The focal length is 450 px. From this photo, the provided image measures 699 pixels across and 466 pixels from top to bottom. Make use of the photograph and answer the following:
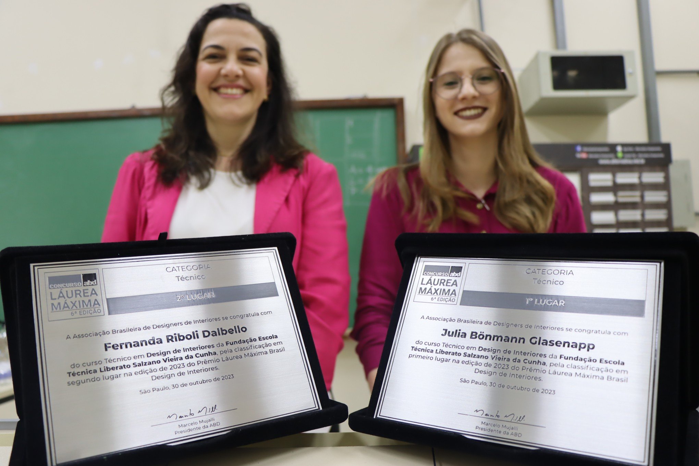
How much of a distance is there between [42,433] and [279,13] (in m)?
2.38

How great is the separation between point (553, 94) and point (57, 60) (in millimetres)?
2468

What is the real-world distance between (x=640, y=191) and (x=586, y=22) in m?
0.97

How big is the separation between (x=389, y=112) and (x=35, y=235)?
1.75 meters

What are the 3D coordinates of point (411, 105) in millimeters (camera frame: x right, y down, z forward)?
(321, -656, 2318)

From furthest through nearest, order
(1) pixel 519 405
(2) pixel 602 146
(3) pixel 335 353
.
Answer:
(2) pixel 602 146 > (3) pixel 335 353 > (1) pixel 519 405

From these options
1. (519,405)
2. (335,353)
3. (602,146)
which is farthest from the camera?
(602,146)

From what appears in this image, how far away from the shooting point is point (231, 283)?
0.52 metres

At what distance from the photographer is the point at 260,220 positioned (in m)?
1.07

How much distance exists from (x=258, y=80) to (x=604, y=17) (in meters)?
2.14

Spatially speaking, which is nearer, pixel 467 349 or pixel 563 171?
pixel 467 349

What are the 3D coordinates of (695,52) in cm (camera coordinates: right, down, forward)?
(180, -94, 235)

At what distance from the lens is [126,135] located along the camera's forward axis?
2.23m

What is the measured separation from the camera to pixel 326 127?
2.29 metres

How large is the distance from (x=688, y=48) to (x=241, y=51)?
242 cm

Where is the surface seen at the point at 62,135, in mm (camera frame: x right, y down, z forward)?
(-1408, -480, 2207)

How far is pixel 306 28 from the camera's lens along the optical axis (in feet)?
7.79

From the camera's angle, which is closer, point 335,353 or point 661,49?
point 335,353

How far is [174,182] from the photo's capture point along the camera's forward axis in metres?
1.12

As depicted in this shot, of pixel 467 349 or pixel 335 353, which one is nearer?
pixel 467 349

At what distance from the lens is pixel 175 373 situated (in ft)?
1.52

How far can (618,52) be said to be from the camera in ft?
6.88

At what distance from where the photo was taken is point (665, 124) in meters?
2.35
